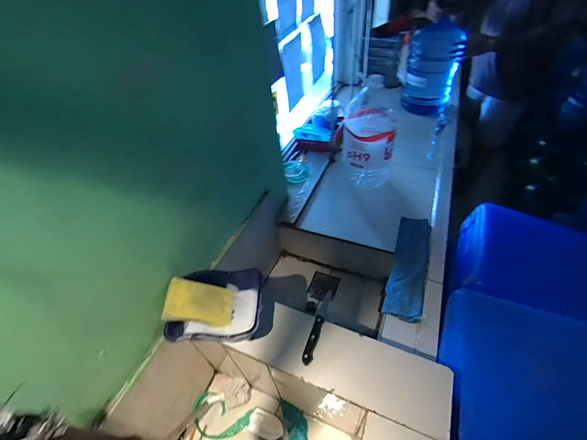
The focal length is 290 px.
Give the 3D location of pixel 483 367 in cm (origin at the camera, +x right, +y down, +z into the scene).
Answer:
(43.7, 33.9, 65.8)

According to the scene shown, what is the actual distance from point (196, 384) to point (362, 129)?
1131mm

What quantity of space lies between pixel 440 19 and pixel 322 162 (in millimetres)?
856

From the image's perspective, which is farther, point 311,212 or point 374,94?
point 311,212

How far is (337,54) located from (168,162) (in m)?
1.683

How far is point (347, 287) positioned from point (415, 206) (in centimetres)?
42.5

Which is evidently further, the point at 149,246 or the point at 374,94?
the point at 374,94

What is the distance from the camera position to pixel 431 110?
1.656 m

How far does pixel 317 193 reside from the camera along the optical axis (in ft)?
4.128

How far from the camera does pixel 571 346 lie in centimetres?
68.5

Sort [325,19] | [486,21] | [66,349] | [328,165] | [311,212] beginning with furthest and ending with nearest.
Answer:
[325,19] > [486,21] > [328,165] > [311,212] > [66,349]

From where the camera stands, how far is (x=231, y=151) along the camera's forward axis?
0.886m

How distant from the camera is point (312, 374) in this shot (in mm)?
592

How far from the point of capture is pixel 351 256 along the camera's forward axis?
1.097 meters

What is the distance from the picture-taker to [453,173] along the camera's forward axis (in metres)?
1.251

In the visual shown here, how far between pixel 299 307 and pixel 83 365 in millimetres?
683

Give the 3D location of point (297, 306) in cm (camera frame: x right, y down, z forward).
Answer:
(1.4, 32.7, 108.6)

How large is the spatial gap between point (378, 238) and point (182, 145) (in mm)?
717

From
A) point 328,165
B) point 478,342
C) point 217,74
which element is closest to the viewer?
point 478,342

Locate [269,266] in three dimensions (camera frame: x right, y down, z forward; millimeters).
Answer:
(-97, 189, 1173)

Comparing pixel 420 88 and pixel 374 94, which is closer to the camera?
pixel 374 94

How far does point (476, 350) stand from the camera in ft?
2.240

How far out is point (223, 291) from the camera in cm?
70.2
